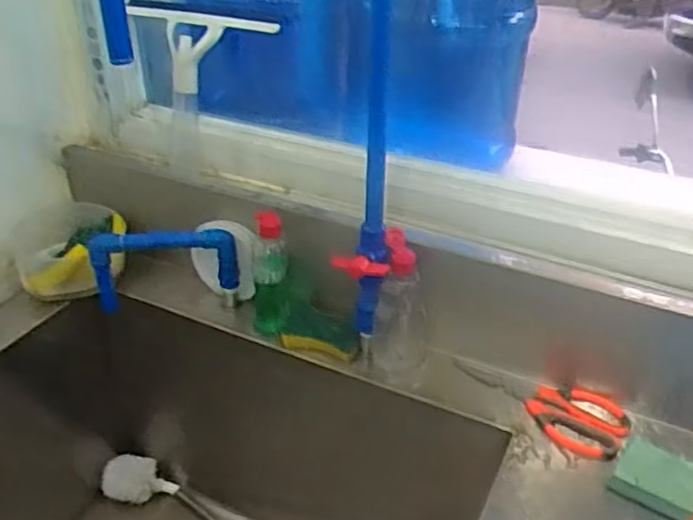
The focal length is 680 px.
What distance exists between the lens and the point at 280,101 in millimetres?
1065

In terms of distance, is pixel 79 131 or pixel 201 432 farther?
pixel 201 432

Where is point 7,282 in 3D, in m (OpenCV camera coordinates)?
(-0.441, 0.030, 0.890)

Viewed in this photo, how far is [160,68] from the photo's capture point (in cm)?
104.9

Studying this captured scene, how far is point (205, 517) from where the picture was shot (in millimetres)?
1136

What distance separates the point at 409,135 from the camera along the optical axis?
1021 millimetres

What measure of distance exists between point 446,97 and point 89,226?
1.757ft

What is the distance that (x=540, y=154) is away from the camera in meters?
1.05

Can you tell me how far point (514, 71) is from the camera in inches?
37.62

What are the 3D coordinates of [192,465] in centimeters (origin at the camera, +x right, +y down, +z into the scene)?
(-27.3, 36.5, 121.2)

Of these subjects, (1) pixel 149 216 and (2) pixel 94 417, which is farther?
(2) pixel 94 417

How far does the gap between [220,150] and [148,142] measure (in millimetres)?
166

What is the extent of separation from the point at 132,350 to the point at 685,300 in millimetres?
782

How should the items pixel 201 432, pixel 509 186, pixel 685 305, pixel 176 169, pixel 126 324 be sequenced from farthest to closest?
pixel 201 432 > pixel 126 324 > pixel 176 169 > pixel 509 186 > pixel 685 305

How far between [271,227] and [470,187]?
0.835 feet

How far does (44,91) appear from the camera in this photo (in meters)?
0.92

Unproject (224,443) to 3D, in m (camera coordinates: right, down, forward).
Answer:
(-0.223, 0.335, 1.249)

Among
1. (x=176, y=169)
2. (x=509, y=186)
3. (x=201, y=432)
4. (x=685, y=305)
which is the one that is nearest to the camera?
(x=685, y=305)

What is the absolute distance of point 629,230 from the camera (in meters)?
0.82

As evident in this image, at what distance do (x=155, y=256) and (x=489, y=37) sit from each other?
0.55 meters

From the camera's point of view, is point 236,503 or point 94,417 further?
point 236,503

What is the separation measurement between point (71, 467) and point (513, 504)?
0.71 m

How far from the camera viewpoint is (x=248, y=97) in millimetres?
1025
